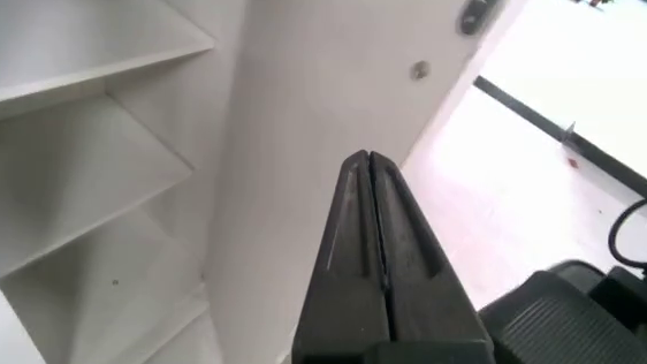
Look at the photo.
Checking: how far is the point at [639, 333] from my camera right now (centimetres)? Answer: 25.1 cm
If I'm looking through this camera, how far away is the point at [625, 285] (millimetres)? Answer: 267 mm
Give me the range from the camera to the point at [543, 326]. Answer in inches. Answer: 8.9 in
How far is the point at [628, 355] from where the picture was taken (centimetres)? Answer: 22.5 cm
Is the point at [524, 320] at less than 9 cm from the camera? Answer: no
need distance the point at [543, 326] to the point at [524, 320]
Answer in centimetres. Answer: 1.2 cm
